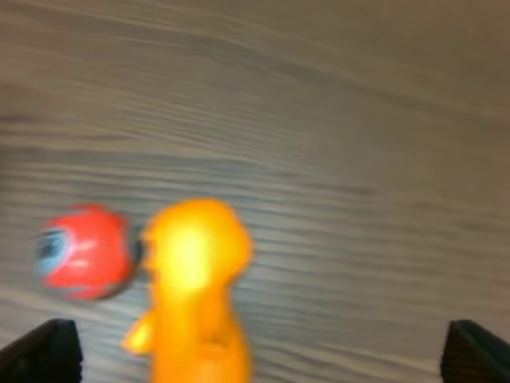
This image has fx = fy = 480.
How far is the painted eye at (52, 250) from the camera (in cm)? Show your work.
Physical size ≈ 2.3 cm
Opposite edges: (52, 231), (52, 270)
Apparent size = 270 - 231 = 39 px
Distance = focal length × physical size / apparent size = 480 × 2.3 / 39 = 28.3 cm
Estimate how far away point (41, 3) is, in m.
0.384
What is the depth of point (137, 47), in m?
0.383
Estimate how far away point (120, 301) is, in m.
0.322
